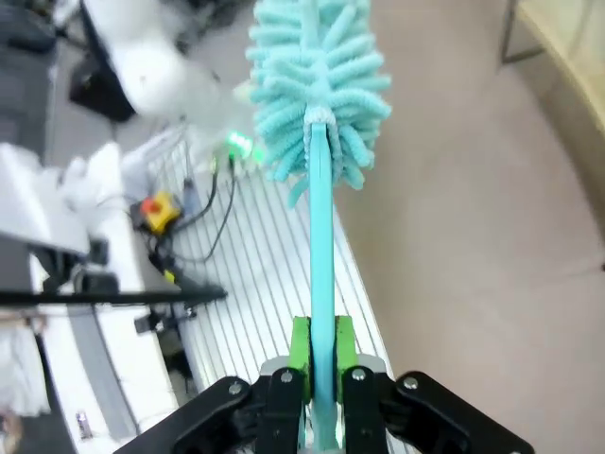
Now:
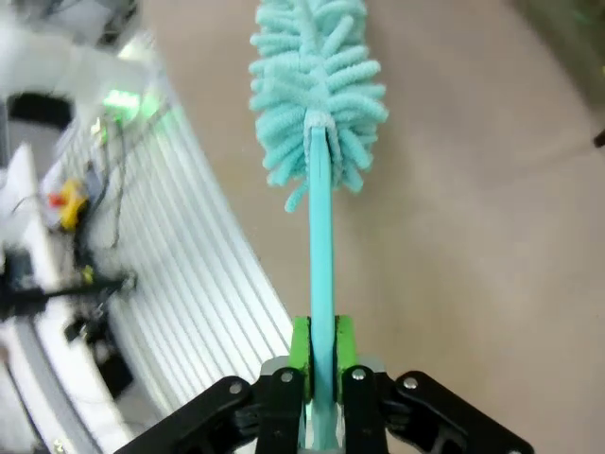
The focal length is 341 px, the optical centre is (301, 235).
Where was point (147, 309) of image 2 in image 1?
[227, 319]
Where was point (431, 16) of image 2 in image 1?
[519, 158]
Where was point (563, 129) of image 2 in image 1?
[583, 254]
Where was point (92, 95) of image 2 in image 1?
[217, 125]
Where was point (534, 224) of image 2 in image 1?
[552, 313]
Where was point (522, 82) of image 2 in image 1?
[565, 219]
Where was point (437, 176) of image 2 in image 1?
[500, 272]
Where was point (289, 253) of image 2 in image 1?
[392, 305]
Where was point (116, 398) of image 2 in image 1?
[175, 393]
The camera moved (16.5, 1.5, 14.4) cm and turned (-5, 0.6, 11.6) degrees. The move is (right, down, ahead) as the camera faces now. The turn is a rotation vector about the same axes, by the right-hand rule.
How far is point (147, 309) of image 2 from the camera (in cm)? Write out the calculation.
Same point in image 1: (227, 319)
Lens distortion: too large to triangulate
Depth by eye ≈ 63.9 cm
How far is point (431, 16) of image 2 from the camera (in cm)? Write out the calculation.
Same point in image 1: (519, 158)
Lens distortion: too large to triangulate
Depth by eye ≈ 30.6 cm
